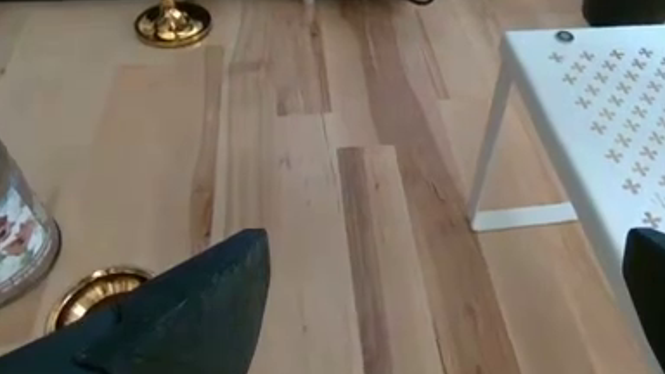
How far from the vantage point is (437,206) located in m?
0.393

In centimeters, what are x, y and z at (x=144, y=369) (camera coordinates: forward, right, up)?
(6.8, -2.1, -2.1)

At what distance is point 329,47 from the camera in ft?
1.676

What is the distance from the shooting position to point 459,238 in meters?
0.375

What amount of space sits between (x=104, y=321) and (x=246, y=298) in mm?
27

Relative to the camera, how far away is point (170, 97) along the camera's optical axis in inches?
18.50

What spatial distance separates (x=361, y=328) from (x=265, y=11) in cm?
34.1

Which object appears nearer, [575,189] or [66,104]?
[575,189]

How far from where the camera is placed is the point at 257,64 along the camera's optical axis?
0.497 m

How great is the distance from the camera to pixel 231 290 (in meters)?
0.090

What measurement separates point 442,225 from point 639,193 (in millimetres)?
187

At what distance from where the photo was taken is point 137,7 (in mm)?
554

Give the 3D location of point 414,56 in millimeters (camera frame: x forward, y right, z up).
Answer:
(502, 76, 119)

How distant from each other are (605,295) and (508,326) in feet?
0.228

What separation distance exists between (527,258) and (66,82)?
1.275ft

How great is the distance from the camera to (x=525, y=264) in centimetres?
36.0

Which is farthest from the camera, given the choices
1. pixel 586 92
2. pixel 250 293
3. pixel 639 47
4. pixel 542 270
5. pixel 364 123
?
pixel 364 123

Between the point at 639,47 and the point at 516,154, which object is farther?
the point at 516,154

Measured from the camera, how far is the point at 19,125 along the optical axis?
17.83 inches

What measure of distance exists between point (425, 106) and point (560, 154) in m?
0.246

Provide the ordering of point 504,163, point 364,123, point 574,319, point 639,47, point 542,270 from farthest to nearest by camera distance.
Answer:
point 364,123 > point 504,163 > point 542,270 > point 574,319 > point 639,47

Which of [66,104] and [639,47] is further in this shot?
[66,104]

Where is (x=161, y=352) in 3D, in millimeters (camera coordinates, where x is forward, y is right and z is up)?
(72, -20, -20)
